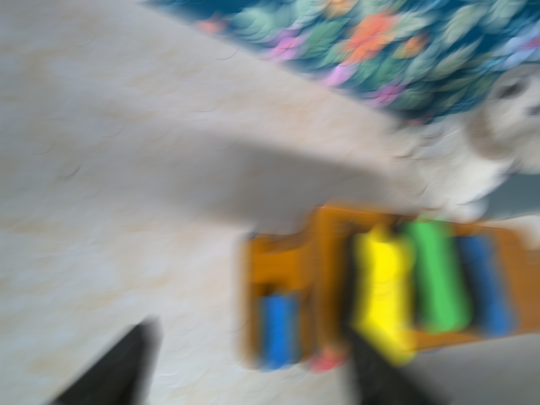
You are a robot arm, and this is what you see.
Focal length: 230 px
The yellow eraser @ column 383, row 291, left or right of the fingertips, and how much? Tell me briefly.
Estimate: 80 mm to the right.
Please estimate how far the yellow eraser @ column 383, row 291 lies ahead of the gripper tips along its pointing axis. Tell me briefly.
Approx. 37 mm.
